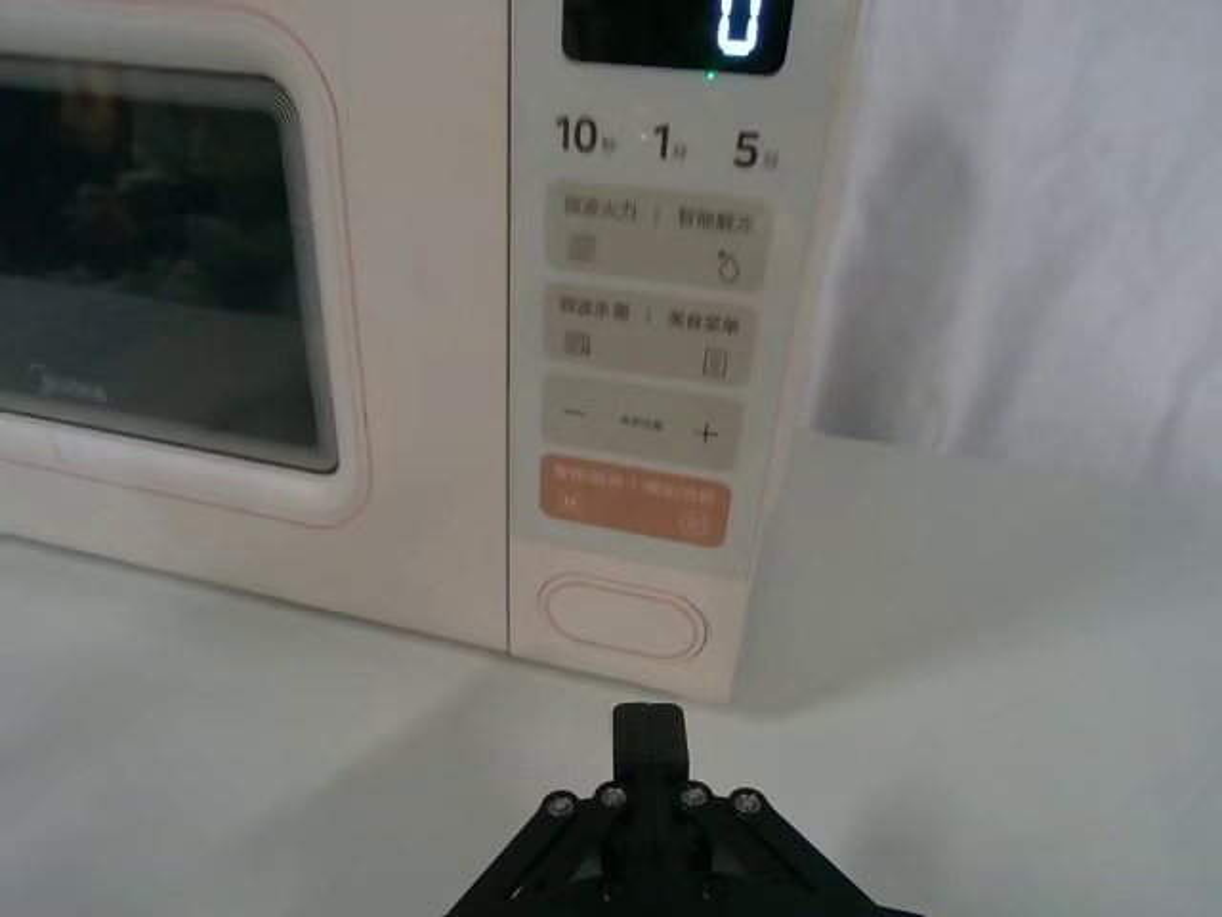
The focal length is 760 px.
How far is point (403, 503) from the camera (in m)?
0.253
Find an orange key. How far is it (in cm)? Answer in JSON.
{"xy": [636, 505], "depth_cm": 22.9}
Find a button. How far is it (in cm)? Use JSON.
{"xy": [623, 619], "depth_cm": 25.1}
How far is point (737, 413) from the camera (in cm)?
20.8
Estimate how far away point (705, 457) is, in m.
0.217
